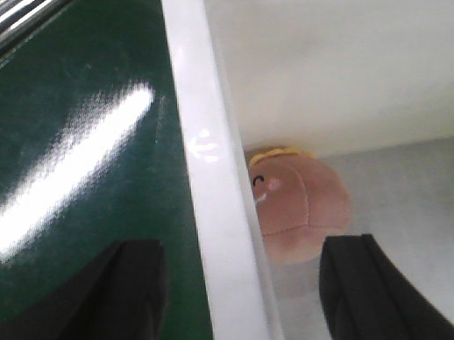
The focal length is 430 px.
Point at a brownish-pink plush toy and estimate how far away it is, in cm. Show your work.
Position in the image: (302, 202)
Endpoints: (291, 148), (313, 257)
Size in pixels = sqrt((313 - 291)^2 + (257 - 148)^2) = 111 px
True size ≈ 7.9 cm
Distance = focal length * true size / size in pixels = 430 * 7.9 / 111 = 30.6 cm
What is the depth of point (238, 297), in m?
0.12
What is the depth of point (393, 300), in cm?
8.4
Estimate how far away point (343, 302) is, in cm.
8.9
